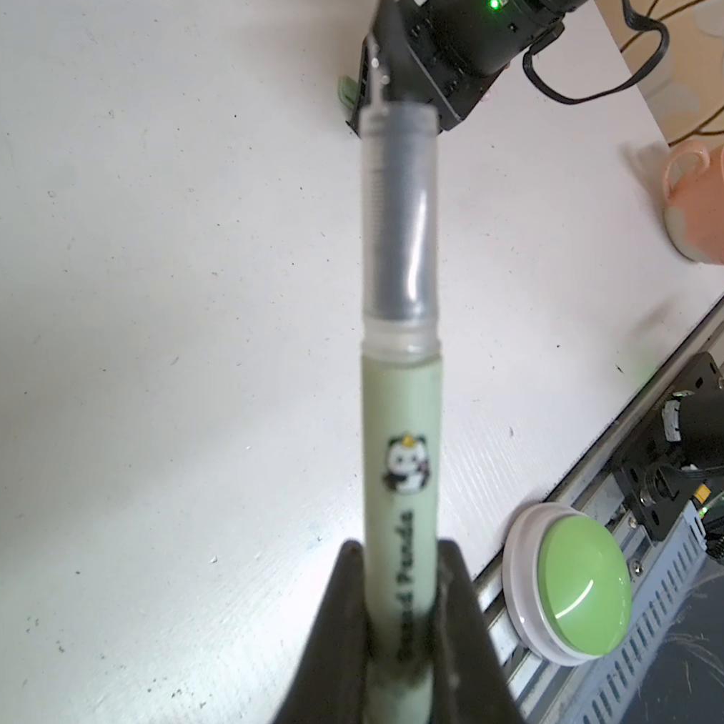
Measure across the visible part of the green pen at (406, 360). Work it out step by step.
Real size ≈ 1.1 cm
Edge pixels: (361, 361), (440, 360)
Apparent size = sqrt((440 - 361)^2 + (361 - 360)^2) = 79 px
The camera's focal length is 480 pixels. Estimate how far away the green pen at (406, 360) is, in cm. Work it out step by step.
Distance = focal length * real size / apparent size = 480 * 1.1 / 79 = 6.7 cm
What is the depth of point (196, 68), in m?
0.295
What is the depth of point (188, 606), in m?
0.218
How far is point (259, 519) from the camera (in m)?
0.243
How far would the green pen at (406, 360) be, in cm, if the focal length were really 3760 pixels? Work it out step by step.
Distance = focal length * real size / apparent size = 3760 * 1.1 / 79 = 52.4 cm
